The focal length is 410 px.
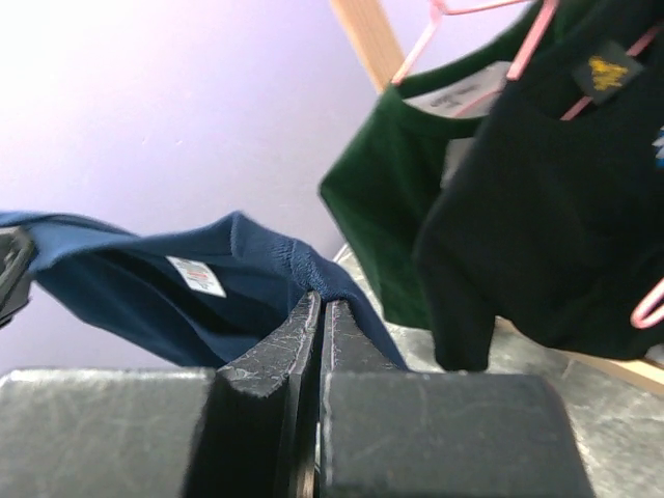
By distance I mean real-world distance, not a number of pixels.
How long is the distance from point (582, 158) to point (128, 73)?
24.37 inches

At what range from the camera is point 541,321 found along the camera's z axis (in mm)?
524

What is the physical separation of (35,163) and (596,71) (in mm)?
688

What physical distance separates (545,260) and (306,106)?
548mm

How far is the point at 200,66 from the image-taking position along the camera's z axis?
666 mm

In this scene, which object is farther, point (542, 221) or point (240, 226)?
point (542, 221)

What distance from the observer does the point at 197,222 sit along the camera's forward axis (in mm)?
747

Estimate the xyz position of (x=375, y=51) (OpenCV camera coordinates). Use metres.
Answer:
(0.038, -0.216, 0.448)

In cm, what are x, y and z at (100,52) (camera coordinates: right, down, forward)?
(-34.2, -27.7, 57.4)

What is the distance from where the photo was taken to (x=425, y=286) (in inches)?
17.01

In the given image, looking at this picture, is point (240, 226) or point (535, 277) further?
point (535, 277)

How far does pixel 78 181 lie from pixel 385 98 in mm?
485

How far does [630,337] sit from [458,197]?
32.5cm

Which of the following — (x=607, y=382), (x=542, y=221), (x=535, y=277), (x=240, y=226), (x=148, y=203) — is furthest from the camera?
(x=148, y=203)

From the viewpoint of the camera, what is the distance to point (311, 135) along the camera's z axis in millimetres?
844

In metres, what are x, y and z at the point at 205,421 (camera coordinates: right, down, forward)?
(-0.011, 0.014, 0.032)

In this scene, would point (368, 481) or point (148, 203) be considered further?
point (148, 203)

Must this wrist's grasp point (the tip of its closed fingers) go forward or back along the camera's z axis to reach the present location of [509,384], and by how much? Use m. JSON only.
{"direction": "back", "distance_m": 0.116}

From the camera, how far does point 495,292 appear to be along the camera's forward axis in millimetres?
459

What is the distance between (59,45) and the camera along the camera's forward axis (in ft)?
1.784

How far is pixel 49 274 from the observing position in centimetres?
23.5

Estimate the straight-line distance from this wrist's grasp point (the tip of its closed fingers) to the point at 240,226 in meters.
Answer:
0.045

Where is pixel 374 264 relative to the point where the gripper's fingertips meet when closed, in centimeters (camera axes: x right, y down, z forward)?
(5.0, 0.4, 39.5)

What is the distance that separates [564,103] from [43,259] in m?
0.409

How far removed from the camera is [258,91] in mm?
744

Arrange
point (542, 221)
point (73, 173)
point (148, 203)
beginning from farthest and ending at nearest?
point (148, 203), point (73, 173), point (542, 221)

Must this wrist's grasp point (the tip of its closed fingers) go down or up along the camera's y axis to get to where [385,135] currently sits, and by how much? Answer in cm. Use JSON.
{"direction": "up", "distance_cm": 13.6}
